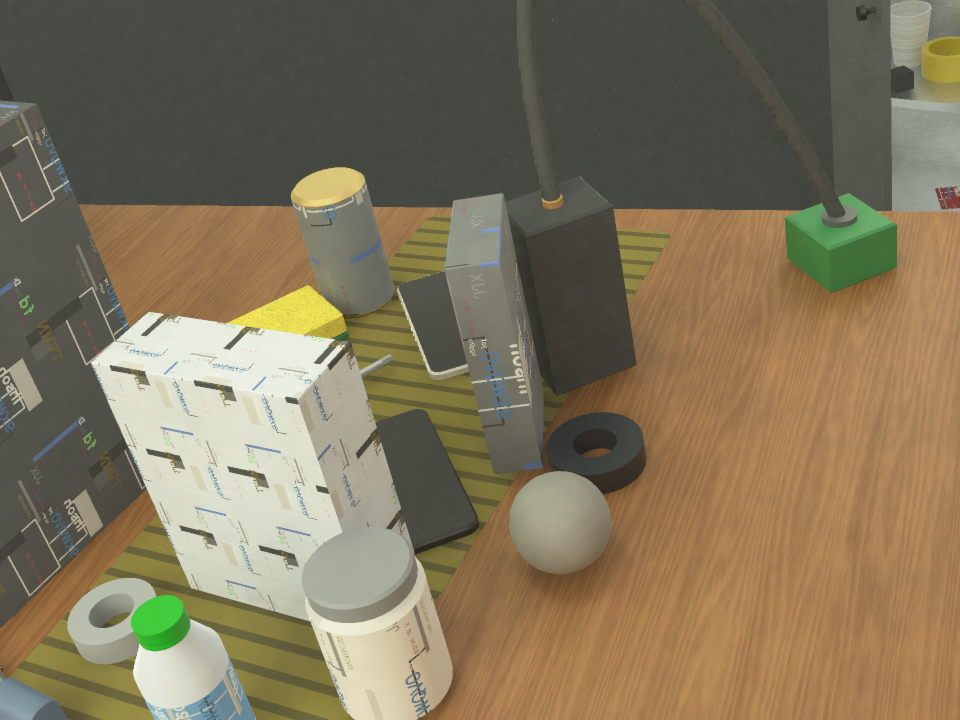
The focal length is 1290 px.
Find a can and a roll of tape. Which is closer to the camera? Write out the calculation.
Can: at (343, 241), depth ≈ 111.1 cm
Roll of tape: at (599, 436), depth ≈ 93.9 cm
Depths: 93.9 < 111.1
Closer to the camera: roll of tape
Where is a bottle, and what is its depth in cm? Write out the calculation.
Position in the image: (184, 666)
Endpoints: (139, 687), (224, 649)
Size in pixels = √((224 - 139)² + (687 - 649)²) = 93 px
Real size ≈ 5.0 cm
Distance from the camera = focal length × real size / size in pixels = 1290 × 5.0 / 93 = 69.4 cm
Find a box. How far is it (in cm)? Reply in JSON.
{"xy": [248, 449], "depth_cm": 77.0}
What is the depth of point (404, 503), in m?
0.924
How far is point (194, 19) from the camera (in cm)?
441.5
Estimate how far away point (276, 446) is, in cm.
75.4
